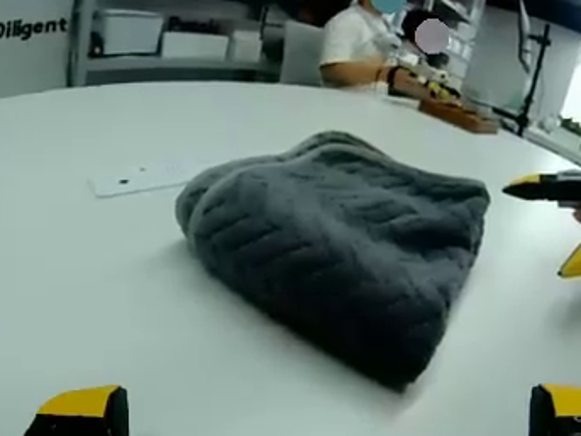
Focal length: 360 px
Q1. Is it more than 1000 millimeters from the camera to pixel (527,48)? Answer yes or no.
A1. Yes

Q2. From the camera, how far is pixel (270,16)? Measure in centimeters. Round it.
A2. 268 centimeters

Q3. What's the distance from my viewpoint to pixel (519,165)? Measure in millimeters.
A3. 853 millimeters

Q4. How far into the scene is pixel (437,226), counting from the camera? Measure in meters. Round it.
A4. 0.23 meters

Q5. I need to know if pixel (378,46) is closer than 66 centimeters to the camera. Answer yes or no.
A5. No

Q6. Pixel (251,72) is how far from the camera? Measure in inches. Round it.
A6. 108 inches

